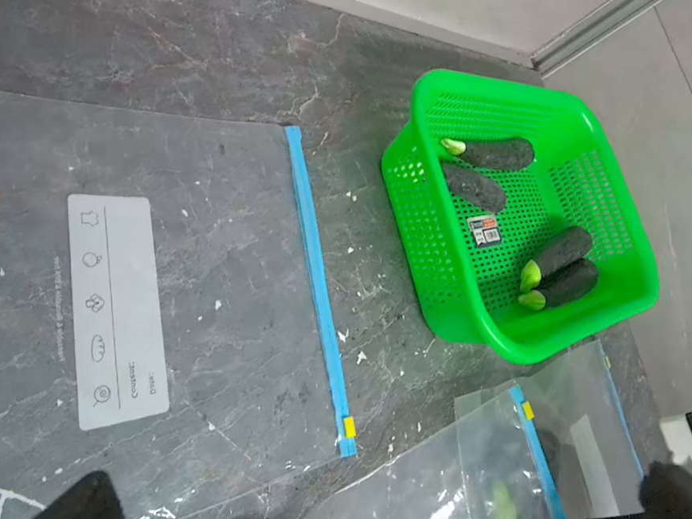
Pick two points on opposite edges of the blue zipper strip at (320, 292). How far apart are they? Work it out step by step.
Physical size ≈ 26.8 cm
Opposite edges: (292, 126), (349, 456)
Size in pixels = √((349 - 292)² + (456 - 126)²) = 335 px
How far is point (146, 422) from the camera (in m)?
0.338
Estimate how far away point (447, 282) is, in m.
0.474
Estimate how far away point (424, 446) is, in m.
0.466
